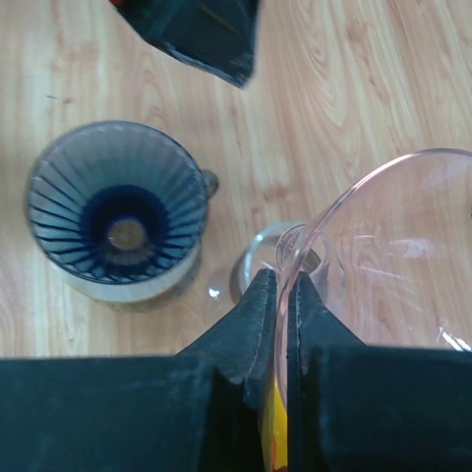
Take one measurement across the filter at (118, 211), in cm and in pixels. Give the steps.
Real span ≈ 9.2 cm
Edges: (28, 191), (203, 231)
Span in pixels = √((203 - 28)² + (231 - 191)²) = 180 px
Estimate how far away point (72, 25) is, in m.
0.423
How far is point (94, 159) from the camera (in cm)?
25.3
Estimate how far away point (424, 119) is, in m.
0.543
